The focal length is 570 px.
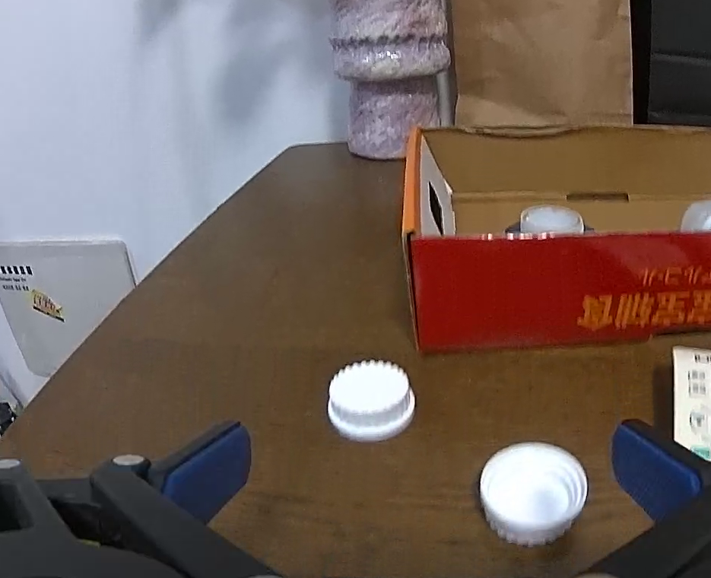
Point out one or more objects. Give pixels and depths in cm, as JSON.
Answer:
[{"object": "counter", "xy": [284, 271], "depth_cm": 42.1}]

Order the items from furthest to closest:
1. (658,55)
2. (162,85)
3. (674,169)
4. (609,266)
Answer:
1. (162,85)
2. (658,55)
3. (674,169)
4. (609,266)

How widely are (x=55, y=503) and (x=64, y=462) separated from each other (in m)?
0.207

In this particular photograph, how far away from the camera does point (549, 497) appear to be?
0.639 ft

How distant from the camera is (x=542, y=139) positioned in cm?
46.2

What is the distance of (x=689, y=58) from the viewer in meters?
0.489

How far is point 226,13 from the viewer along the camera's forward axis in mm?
705

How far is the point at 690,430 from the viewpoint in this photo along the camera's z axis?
20.3 cm

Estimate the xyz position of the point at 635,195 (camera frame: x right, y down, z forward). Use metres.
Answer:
(0.257, -0.088, 0.474)

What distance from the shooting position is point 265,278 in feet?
1.348

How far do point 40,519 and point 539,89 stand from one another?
0.632 metres

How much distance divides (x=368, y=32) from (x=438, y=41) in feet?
0.269

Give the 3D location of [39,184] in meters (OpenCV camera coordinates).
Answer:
(-0.592, -0.189, 0.925)

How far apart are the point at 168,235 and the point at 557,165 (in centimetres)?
65.6

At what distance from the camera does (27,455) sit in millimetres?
266

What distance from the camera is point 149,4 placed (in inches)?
28.39

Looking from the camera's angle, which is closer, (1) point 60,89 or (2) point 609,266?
(2) point 609,266

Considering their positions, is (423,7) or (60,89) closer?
(423,7)
